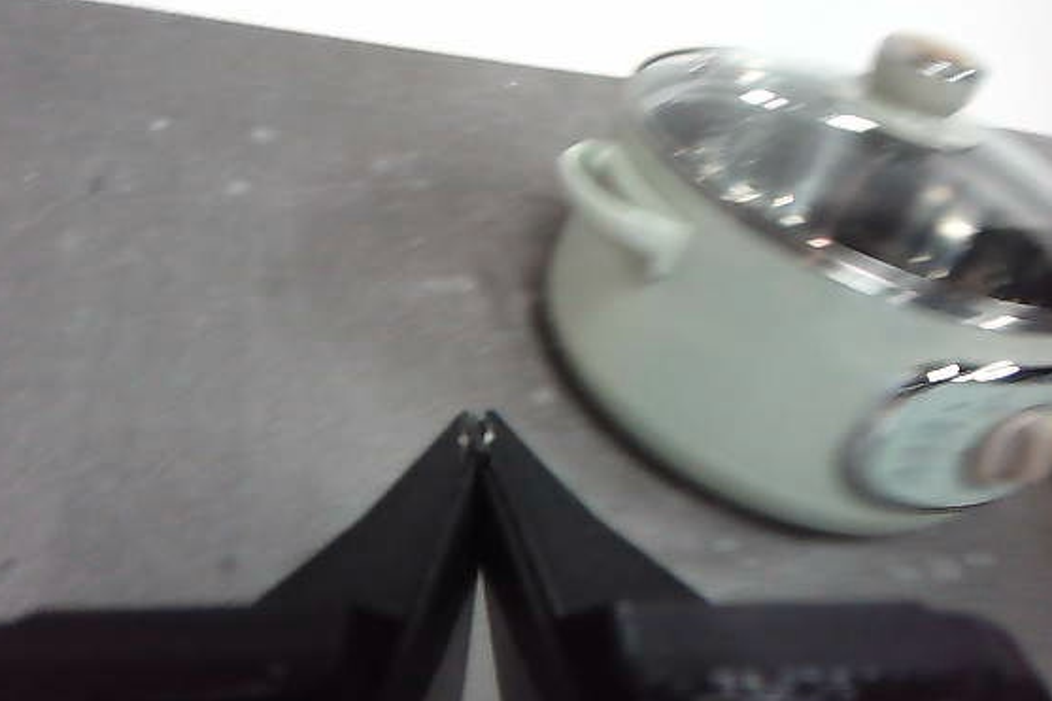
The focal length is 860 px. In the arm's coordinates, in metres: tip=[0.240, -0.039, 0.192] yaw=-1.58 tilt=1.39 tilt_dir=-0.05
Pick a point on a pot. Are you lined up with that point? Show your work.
Pot: at (809, 271)
Going straight down, the gripper lands: below the picture
Offset right in the picture ~ 0.135 m
Offset up in the picture ~ 0.169 m
Picture right, in the arm's axes = (cos(yaw), sin(yaw)) = (cos(-1.58), sin(-1.58)) = (-0.009, -1.000)
Picture up, in the arm's axes = (-sin(yaw), cos(yaw)) = (1.000, -0.009)
Move = offset right * picture right + offset up * picture up = 0.135 * (-0.009, -1.000) + 0.169 * (1.000, -0.009) = (0.168, -0.137) m
New position = tip + move = (0.240, -0.039) + (0.168, -0.137) = (0.408, -0.176) m
Length of the move = sqrt(0.168**2 + (-0.137)**2) = 0.217 m
Lined up (within 0.02 m)? 0.217 >= 0.02, so no
